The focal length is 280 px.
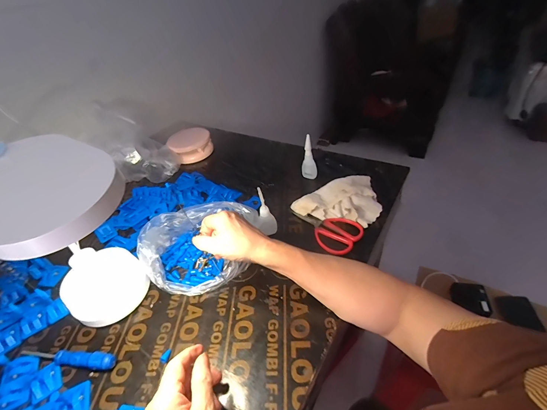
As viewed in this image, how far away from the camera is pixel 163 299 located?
455mm

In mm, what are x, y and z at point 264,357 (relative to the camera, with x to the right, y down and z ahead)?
(-12, 205, 373)

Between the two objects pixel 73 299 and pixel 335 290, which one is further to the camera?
pixel 73 299

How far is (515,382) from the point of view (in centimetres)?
21.7

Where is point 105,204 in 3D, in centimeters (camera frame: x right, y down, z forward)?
(-12.3, 0.0, 20.2)

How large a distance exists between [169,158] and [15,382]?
50.8 centimetres

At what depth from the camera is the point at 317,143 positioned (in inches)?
87.41

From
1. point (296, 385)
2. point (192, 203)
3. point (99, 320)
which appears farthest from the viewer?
point (192, 203)

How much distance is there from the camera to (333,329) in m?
0.388

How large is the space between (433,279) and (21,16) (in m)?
1.558

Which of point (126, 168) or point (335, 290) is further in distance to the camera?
point (126, 168)

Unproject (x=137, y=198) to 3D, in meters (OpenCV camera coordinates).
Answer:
(-0.322, -0.015, 0.656)

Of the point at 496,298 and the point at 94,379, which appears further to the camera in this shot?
the point at 496,298

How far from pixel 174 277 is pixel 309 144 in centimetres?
37.6

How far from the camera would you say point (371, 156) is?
7.051 feet

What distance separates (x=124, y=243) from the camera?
0.560 m

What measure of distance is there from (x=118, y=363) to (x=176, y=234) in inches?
9.09

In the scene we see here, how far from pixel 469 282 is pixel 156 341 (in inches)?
30.09

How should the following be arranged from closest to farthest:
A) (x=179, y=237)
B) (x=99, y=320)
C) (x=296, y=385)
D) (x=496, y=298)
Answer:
(x=296, y=385)
(x=99, y=320)
(x=179, y=237)
(x=496, y=298)

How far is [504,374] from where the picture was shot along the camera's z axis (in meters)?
0.229

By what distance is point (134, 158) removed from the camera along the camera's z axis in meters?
0.653

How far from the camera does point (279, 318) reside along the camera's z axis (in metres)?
0.410

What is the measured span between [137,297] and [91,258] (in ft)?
0.365
